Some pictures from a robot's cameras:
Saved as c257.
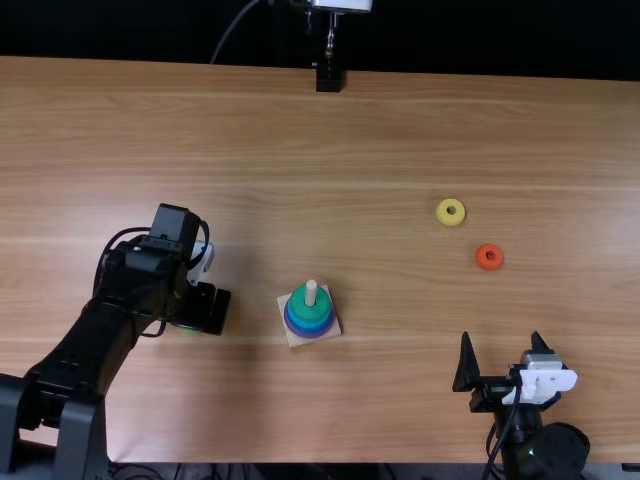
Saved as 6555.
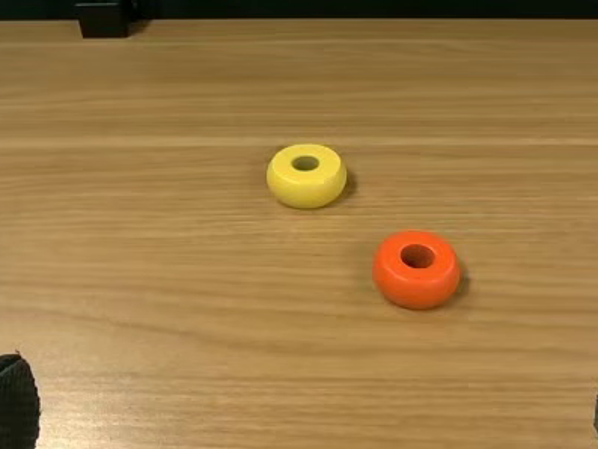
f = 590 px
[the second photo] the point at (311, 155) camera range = 36.3 cm
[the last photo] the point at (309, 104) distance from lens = 45.4 cm
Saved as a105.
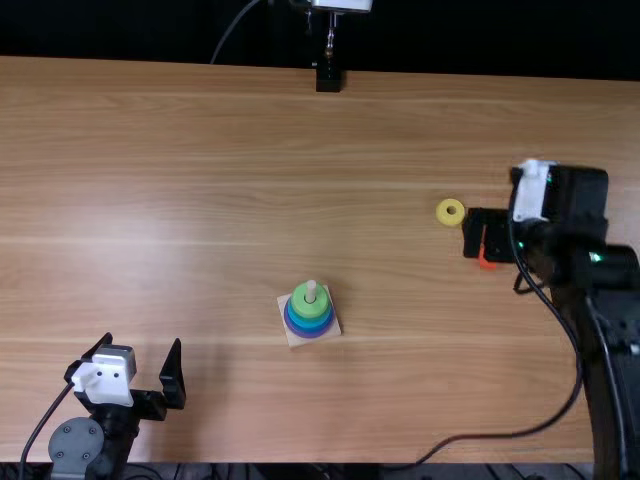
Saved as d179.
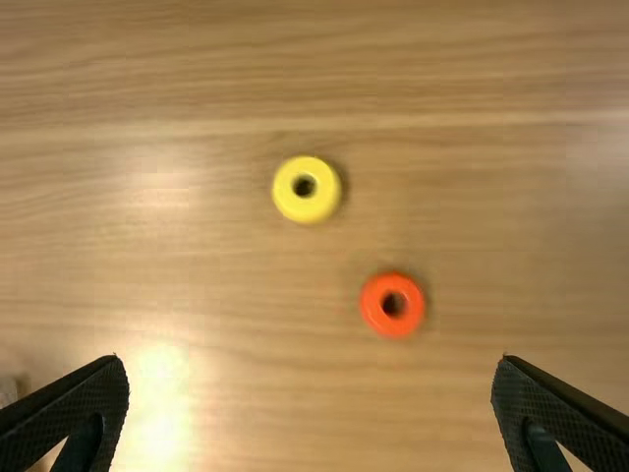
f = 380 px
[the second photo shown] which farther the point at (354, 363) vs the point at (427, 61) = the point at (427, 61)
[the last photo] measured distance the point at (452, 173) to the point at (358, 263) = 9.5 cm
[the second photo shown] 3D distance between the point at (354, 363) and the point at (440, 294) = 5.3 cm
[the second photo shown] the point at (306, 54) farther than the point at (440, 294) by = 23.8 cm
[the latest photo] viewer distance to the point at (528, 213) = 26.9 cm
